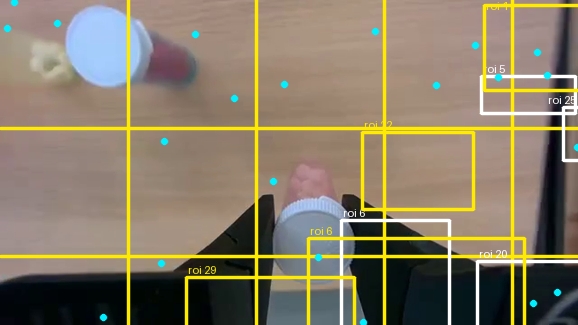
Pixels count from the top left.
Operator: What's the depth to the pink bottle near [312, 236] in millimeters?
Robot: 92 mm
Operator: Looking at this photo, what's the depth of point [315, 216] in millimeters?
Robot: 92 mm
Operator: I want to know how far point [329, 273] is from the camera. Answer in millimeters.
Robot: 93 mm
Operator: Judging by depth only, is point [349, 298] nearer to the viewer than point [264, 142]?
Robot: no
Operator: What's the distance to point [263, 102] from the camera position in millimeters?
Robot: 161 mm
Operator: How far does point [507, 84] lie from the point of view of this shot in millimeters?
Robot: 155 mm
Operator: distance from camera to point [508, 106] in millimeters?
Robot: 158 mm
